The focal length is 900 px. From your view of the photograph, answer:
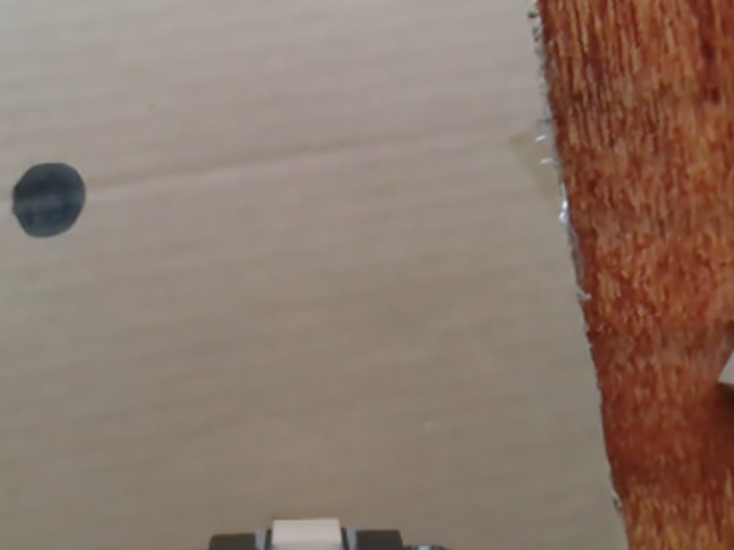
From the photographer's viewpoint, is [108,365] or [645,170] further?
[645,170]

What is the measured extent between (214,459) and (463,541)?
3.18 inches

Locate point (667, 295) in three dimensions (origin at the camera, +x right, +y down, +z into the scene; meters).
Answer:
(0.096, 0.007, 0.294)

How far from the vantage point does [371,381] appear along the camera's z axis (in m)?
0.275

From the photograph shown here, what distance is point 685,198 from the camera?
29.6cm

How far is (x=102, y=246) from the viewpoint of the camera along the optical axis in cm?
26.6

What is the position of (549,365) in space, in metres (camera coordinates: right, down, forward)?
(0.057, 0.028, 0.284)

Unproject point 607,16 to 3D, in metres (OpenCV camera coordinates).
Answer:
(0.076, -0.082, 0.294)

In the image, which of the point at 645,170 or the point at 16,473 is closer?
the point at 16,473

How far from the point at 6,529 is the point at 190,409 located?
0.064 metres

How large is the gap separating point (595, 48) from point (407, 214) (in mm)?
81

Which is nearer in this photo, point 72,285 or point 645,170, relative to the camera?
point 72,285

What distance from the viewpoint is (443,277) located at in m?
0.279

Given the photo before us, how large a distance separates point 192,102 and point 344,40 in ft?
0.164

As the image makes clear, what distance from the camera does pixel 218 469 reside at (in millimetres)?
269

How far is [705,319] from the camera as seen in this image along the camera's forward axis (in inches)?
11.64

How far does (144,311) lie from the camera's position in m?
0.267

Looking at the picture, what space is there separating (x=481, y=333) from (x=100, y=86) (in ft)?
0.452

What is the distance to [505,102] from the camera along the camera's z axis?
284mm

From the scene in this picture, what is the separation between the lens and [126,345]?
266mm

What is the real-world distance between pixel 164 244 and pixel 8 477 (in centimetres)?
8.3
